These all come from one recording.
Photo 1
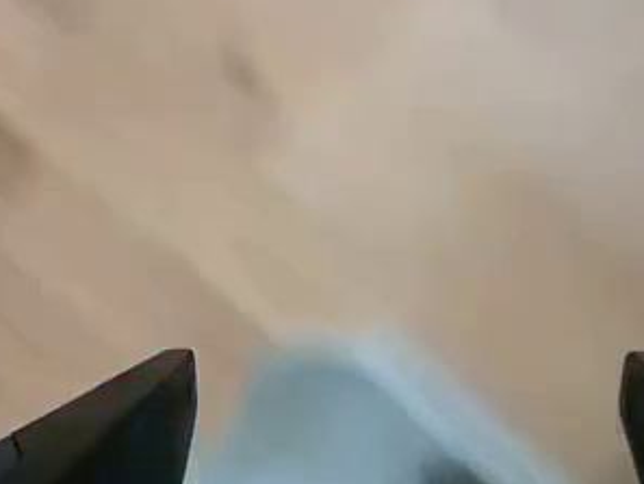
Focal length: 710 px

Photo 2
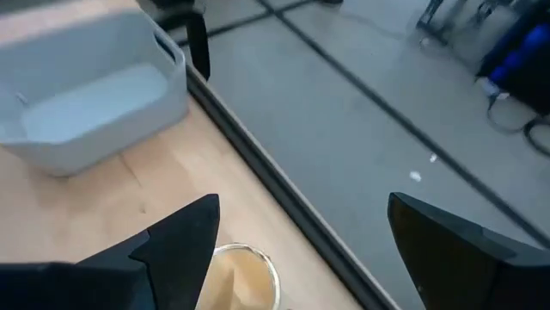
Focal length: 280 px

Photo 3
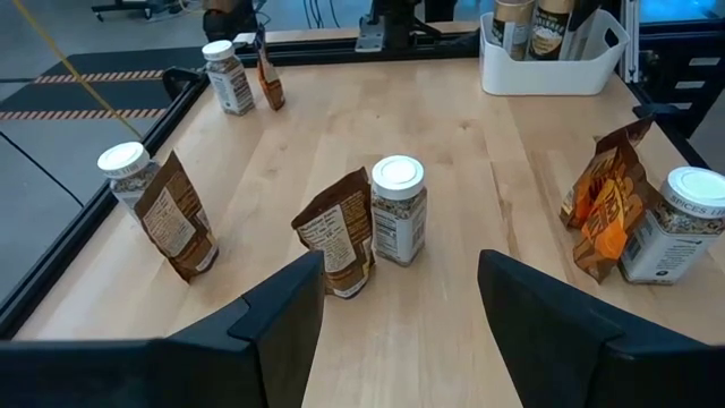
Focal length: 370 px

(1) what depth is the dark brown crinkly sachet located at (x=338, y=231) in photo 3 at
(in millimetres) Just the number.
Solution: 306
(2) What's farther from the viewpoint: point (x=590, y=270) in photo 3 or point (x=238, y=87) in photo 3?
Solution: point (x=238, y=87) in photo 3
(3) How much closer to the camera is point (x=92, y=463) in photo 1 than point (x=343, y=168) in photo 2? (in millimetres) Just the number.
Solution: 1272
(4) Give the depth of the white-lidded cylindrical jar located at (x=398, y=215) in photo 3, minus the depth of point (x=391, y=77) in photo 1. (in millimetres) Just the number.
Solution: 66
